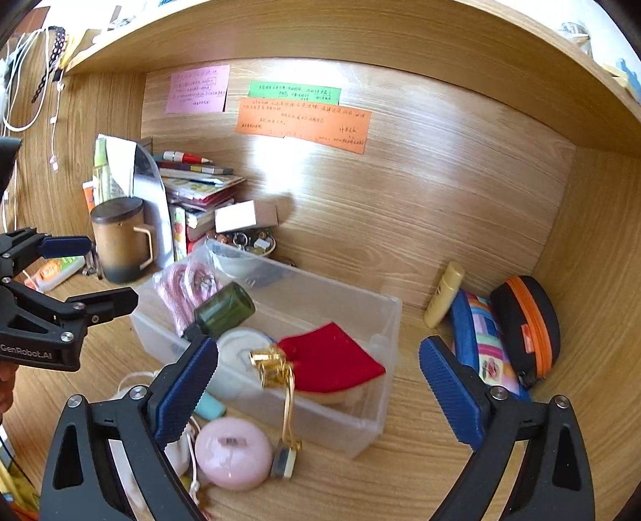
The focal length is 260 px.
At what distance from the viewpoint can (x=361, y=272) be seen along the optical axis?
40.8cm

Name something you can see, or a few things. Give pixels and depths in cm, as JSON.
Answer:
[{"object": "wooden back panel", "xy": [288, 167], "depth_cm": 37.2}, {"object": "pink round case", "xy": [232, 454], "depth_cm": 13.5}]

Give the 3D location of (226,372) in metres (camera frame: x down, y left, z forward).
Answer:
(0.082, 0.069, 0.168)

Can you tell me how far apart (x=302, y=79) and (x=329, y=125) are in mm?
82

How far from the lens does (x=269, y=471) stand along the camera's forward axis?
0.471 feet

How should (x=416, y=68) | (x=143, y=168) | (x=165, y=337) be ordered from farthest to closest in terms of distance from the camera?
(x=143, y=168)
(x=416, y=68)
(x=165, y=337)

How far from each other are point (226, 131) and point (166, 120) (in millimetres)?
156

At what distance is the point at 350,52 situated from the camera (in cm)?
23.5

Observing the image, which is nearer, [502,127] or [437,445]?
[437,445]

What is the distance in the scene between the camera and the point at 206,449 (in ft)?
0.44

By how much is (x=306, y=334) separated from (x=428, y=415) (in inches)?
6.63

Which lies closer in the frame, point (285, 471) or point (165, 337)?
point (285, 471)

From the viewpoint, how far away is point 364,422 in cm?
14.6

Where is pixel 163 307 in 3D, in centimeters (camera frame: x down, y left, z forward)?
(4.8, 16.5, 23.3)

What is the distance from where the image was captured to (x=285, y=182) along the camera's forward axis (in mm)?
384

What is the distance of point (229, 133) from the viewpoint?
0.37 metres

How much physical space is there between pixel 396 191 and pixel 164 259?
36.9 cm

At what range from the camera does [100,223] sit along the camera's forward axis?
25.3 centimetres
